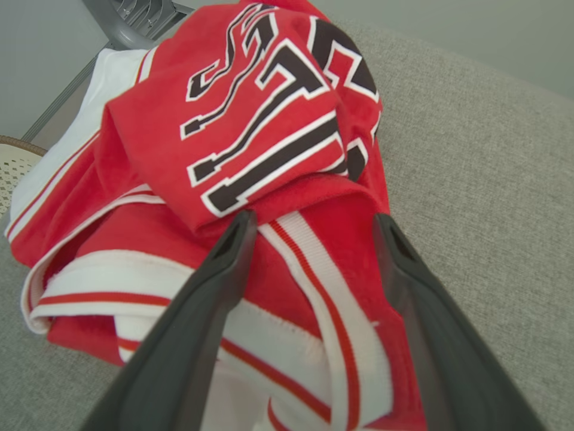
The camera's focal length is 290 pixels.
> Where along the depth axis is point (444, 303), counting from the camera? A rough figure will do. Reply in plain English.
About 7 cm from the camera.
> Where along the depth axis is point (422, 351), counting from the camera? A rough figure will do. Reply in plain English.
About 7 cm from the camera.
> Where along the depth axis is point (0, 39), counting from the camera? A rough figure will do. Reply in plain English.
About 38 cm from the camera.
> Where along the depth axis is point (198, 370), counting from the camera? A rough figure will do. Reply in plain English.
About 7 cm from the camera.
> Where along the depth axis is point (106, 410), counting from the camera? A rough figure will do. Reply in plain English.
About 5 cm from the camera.
> Where along the depth axis is point (51, 64), counting from the camera? A rough figure will do. Reply in plain English.
About 46 cm from the camera.
> Camera distance of point (448, 342)? A rough figure will do. Reply in plain English.
6 cm.
> Straight-line distance, point (444, 303) to point (51, 64)? A rough figure will do. Reply in plain English.
Around 64 cm.
